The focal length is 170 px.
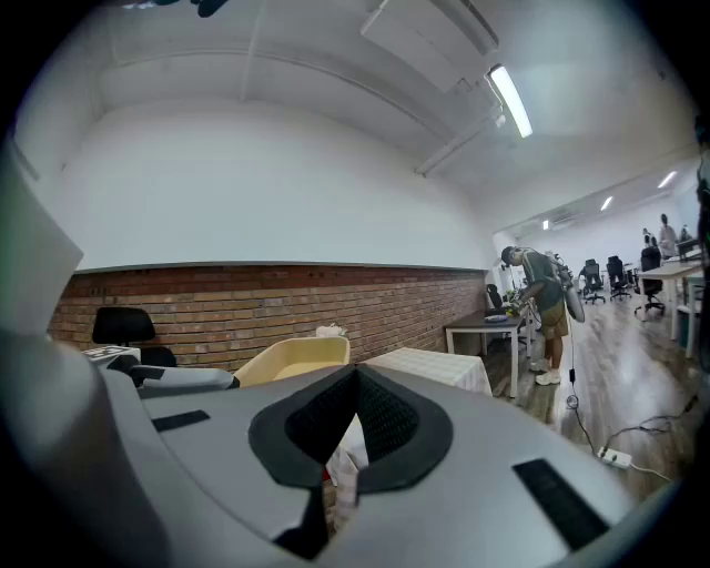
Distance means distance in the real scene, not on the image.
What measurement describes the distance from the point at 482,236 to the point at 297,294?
3.634m

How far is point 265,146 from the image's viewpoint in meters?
1.002

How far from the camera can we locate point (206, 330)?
77.6 centimetres

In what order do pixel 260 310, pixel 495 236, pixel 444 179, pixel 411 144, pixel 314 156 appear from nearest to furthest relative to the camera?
pixel 260 310, pixel 314 156, pixel 411 144, pixel 444 179, pixel 495 236

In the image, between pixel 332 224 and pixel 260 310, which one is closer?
pixel 260 310

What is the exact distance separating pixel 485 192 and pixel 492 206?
1.072ft

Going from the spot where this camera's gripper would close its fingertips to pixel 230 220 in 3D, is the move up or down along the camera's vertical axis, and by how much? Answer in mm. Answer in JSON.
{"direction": "up", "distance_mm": 432}

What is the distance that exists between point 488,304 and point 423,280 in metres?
2.193

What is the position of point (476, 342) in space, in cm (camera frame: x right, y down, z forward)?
(195.8, 96.4, 232.9)

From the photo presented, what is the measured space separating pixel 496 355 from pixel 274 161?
3.852 meters

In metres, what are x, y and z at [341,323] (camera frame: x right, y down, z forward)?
(-0.117, 0.298, 1.225)

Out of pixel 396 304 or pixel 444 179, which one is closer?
pixel 396 304

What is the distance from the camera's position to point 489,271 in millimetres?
2858

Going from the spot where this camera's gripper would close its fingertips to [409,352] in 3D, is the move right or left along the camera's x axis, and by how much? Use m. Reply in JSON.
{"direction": "right", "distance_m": 0.386}

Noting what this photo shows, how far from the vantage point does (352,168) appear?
1415 millimetres

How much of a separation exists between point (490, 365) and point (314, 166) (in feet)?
10.703

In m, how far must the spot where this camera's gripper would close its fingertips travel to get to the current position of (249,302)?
1.065

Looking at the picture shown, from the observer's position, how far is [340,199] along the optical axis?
4.161 feet

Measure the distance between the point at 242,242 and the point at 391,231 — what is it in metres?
1.194

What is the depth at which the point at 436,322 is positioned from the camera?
1810 mm

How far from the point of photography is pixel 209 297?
2.677ft

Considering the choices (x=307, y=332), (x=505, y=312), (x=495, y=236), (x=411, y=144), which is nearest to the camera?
(x=307, y=332)

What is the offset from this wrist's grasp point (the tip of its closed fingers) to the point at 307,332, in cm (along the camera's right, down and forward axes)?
(-32.5, 27.9, 98.3)

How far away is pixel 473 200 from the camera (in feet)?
10.152

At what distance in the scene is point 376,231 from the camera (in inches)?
55.04

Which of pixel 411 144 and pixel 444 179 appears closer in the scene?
pixel 411 144

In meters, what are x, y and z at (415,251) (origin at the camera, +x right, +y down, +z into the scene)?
(0.588, -0.323, 1.617)
